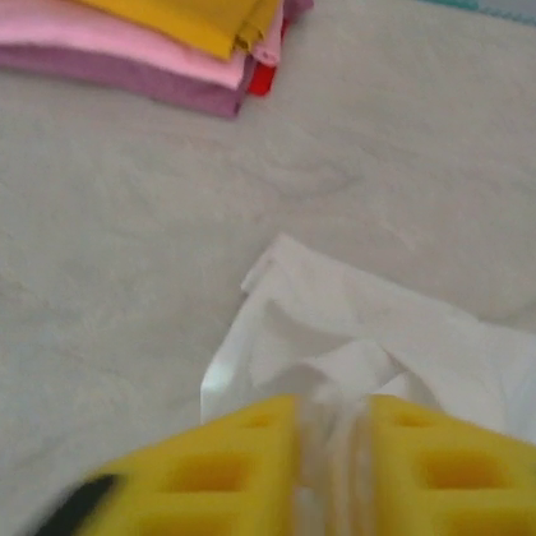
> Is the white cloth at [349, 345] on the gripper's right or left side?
right
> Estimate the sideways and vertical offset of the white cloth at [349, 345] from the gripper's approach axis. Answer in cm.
1.2 right; 11.3 down
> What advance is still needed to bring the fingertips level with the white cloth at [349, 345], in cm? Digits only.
16.3
